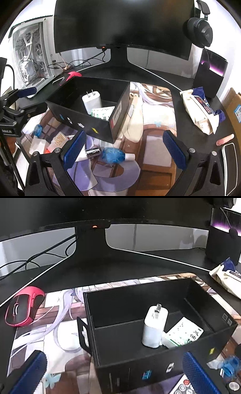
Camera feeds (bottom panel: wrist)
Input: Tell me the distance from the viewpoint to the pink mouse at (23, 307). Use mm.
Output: It's about 253 mm away.
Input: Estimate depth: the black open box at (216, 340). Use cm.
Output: The black open box at (216, 340) sits about 15.9 cm away.
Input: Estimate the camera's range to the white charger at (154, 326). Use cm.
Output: That's 19.9 cm.
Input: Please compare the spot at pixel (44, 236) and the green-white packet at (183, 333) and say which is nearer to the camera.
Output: The green-white packet at (183, 333) is closest.
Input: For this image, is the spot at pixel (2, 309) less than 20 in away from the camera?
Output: yep
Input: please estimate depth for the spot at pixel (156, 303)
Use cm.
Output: 25.7 cm from the camera.
